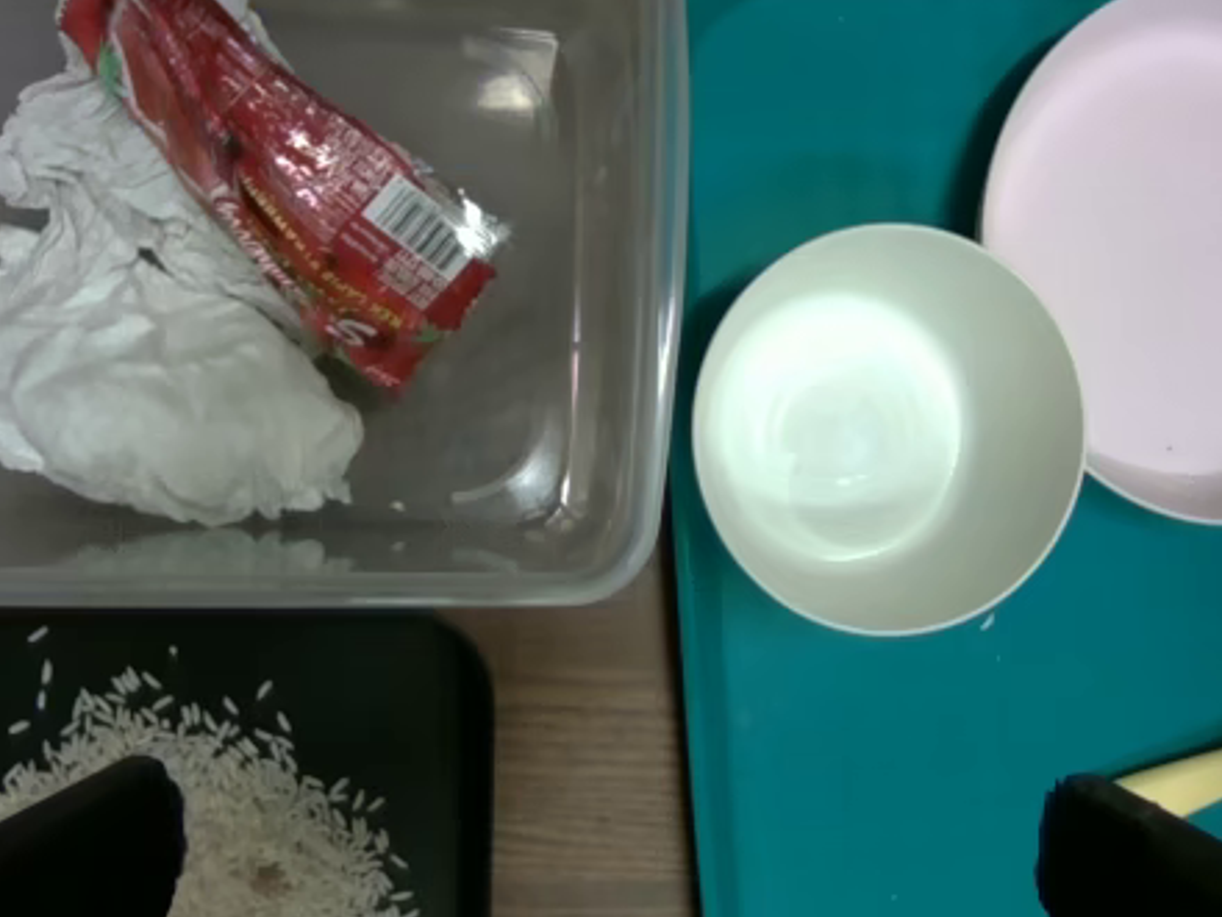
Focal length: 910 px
Prompt: Which direction, right or left, gets the small white cup @ [884, 418] over to the red snack wrapper @ [373, 245]?
1: left 2: right
Response: 1

Prompt: Is the small white cup @ [884, 418] too wide to fit in a gripper that opens to 0.074 m?
1: No 2: Yes
Response: 2

Prompt: I need the image direction: is the red snack wrapper @ [373, 245] up or down from the small white cup @ [884, 418] in this shot?
1: up 2: down
Response: 1

